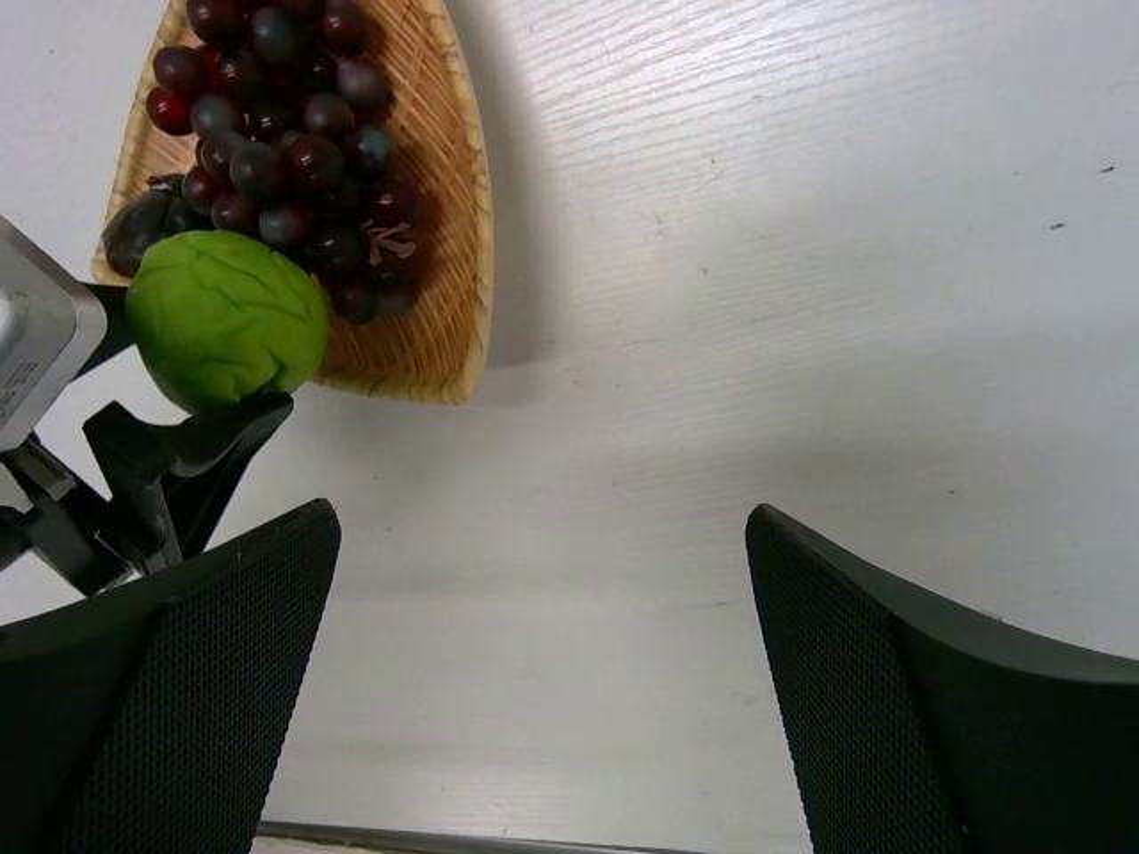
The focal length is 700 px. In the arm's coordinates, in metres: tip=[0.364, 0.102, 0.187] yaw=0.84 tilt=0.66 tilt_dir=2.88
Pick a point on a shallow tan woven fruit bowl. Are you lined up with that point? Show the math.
Shallow tan woven fruit bowl: at (424, 354)
Going straight down, the gripper lands at: (688, 362)
Gap right in the image ≈ -0.106 m
Gap up in the image ≈ 0.004 m
Image right, in the arm's axes = (cos(yaw), sin(yaw)) = (cos(0.84), sin(0.84)) = (0.667, 0.745)
Image up, in the arm's axes = (-sin(yaw), cos(yaw)) = (-0.745, 0.667)
Move = gap right × image right + gap up × image up = -0.106 × (0.667, 0.745) + 0.004 × (-0.745, 0.667) = (-0.074, -0.076) m
Target = tip + move = (0.364, 0.102) + (-0.074, -0.076) = (0.290, 0.026) m
Distance to move = √((-0.074)² + (-0.076)²) = 0.106 m
Lined up (within 0.02 m)? 0.106 ≥ 0.02, so no
